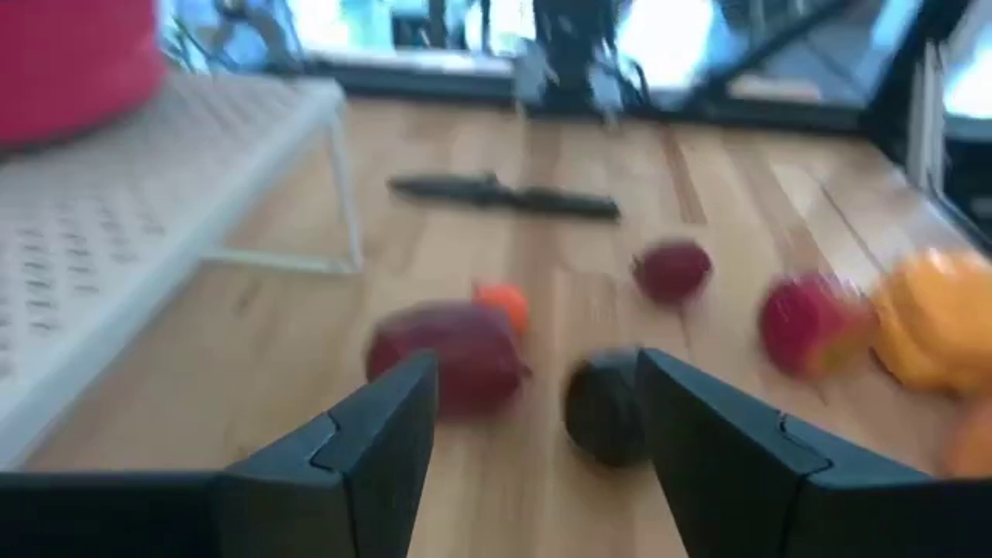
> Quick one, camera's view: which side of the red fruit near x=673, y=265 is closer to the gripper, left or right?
left
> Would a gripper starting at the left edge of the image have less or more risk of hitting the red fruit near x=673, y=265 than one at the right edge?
less
